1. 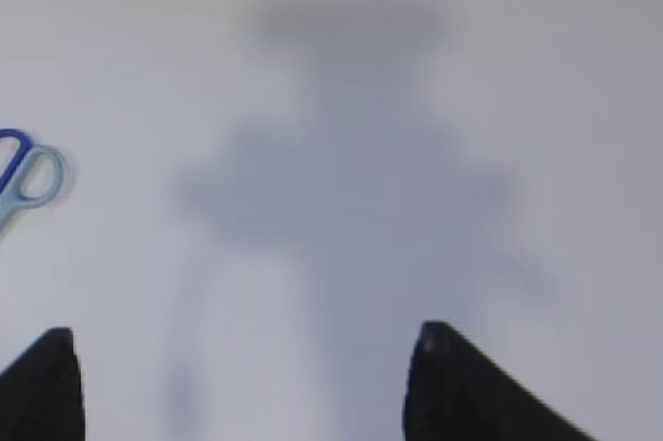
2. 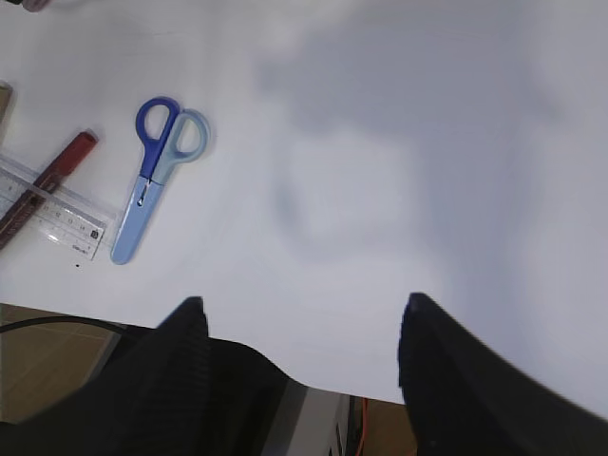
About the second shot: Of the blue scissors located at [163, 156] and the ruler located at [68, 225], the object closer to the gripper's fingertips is the blue scissors.
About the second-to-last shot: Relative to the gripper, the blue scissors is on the left.
